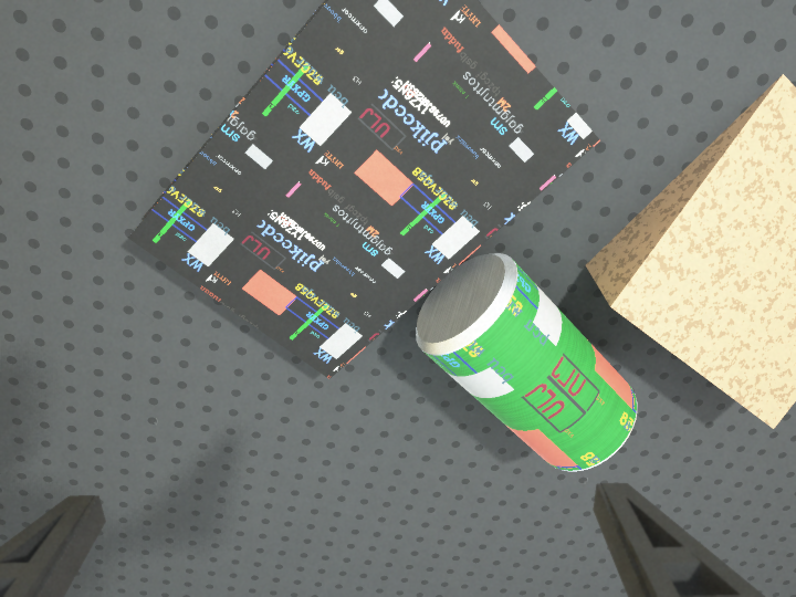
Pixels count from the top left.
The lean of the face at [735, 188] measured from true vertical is 72°.
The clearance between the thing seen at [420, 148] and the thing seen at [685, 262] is 6 centimetres.
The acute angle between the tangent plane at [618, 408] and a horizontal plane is 49°.
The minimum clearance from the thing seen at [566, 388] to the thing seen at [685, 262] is 2 centimetres.
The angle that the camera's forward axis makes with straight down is 32°.
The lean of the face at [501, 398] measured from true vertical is 64°.
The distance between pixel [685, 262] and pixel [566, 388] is 9 centimetres.
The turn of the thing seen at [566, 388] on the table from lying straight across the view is 48°.
